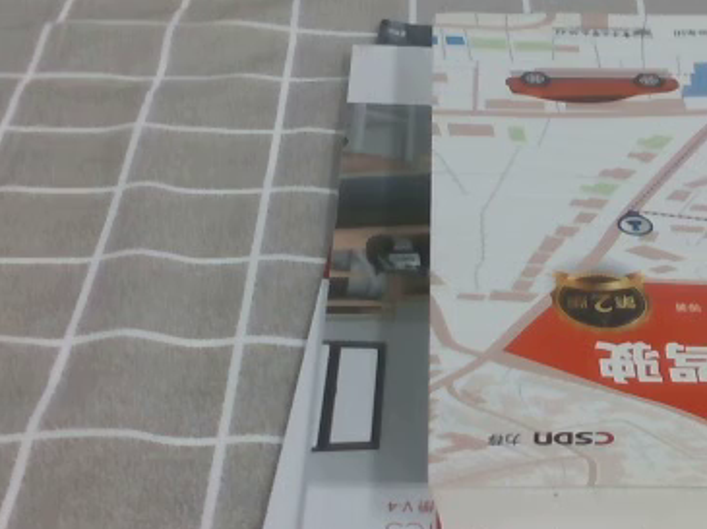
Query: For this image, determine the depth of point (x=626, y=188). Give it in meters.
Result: Around 0.359 meters
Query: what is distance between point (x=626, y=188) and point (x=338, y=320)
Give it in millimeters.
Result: Around 98 millimeters
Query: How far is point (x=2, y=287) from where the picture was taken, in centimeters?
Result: Around 38.4 centimeters
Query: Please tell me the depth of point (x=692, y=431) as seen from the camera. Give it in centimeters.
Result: Around 26.8 centimeters
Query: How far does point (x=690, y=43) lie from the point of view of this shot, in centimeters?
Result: Around 43.3 centimeters
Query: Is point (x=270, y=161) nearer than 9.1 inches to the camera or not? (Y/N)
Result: N
